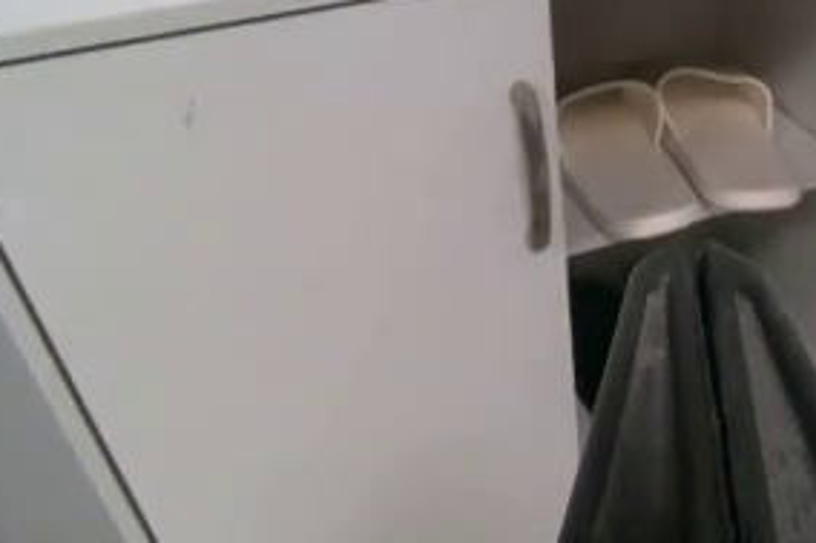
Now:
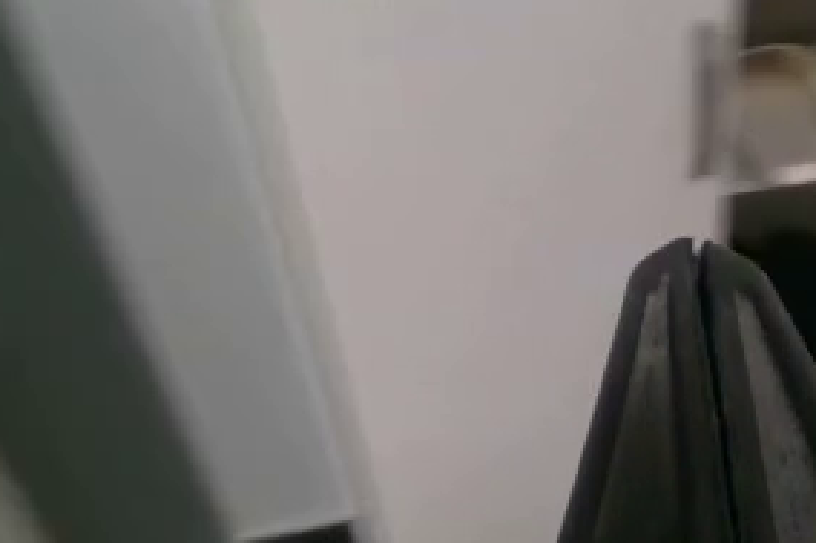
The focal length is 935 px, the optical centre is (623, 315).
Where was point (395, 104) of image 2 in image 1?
[157, 213]
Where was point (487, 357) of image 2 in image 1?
[314, 472]
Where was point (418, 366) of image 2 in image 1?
[233, 493]
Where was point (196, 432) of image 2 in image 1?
out of view
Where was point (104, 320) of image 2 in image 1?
out of view
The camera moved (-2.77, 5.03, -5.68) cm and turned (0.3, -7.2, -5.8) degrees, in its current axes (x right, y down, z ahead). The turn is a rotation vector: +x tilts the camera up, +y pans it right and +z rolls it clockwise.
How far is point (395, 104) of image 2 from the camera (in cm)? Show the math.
Match in image 1: (157, 213)
Lens distortion: small
Without the rotation = (157, 213) rotated by (-0.3, 7.2, 5.8) degrees = (307, 185)
Disparity in x = 307 - 395 = -88 px
Pixels from centre = 307 - 623 = -316 px
Depth = (focal length × move right - pixels from centre × move ahead) / disparity = (935 × (-2.77) - (-316) × (-5.68)) / (-88) = (-2589.95 - 1794.88) / (-88) = -4384.83 / (-88) = 49.8 cm
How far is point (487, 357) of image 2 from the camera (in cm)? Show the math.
Match in image 1: (314, 472)
Lens distortion: small
Without the rotation = (314, 472) rotated by (-0.3, 7.2, 5.8) degrees = (426, 447)
Disparity in y = 447 - 357 = 90 px
Pixels from centre = 447 - 315 = 132 px
Depth = (focal length × move down - pixels from centre × move ahead) / disparity = (935 × 5.03 - 132 × (-5.68)) / 90 = (4703.05 - (-749.76)) / 90 = 5452.81 / 90 = 60.6 cm
